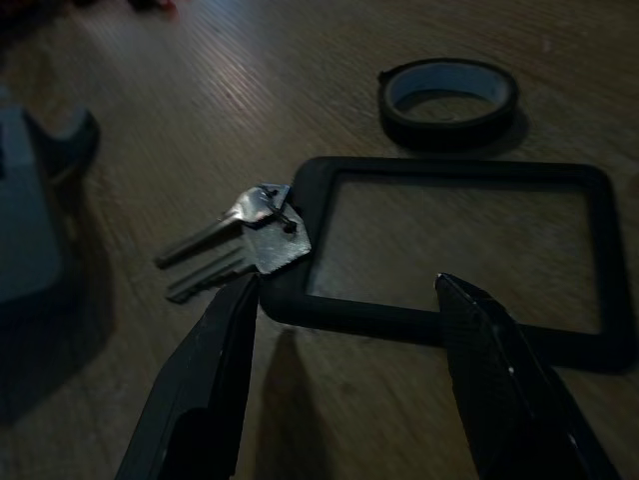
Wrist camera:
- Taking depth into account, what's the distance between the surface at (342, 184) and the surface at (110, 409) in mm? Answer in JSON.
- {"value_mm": 104}
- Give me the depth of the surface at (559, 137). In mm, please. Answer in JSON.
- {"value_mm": 142}
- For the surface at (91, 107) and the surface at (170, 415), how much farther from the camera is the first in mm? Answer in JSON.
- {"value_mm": 156}
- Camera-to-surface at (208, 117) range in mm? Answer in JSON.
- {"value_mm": 190}
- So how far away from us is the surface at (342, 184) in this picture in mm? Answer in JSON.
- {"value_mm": 149}
